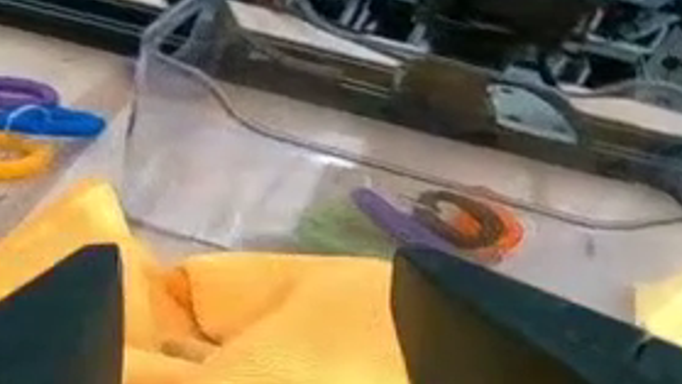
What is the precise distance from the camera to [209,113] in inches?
13.14

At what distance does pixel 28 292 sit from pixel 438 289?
0.149 ft

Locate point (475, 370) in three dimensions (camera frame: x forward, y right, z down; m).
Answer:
(0.087, 0.013, 0.018)

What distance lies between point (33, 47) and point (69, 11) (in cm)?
4.4

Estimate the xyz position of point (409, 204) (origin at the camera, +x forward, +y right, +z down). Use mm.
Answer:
(357, 27, 5)

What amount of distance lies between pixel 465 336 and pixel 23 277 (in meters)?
0.232

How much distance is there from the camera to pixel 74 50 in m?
0.536

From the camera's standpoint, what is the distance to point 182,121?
336 mm

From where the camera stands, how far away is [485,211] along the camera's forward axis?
1.166ft

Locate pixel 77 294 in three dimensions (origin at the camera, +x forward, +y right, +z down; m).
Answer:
(0.080, -0.027, 0.011)

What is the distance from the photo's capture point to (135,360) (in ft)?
0.924

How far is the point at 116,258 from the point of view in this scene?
0.094 metres

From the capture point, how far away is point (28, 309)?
2.94 inches

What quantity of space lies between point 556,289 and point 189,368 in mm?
175

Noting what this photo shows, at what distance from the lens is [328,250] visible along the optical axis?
0.367m

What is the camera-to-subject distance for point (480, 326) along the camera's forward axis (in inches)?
3.35

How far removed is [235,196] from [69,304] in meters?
0.280
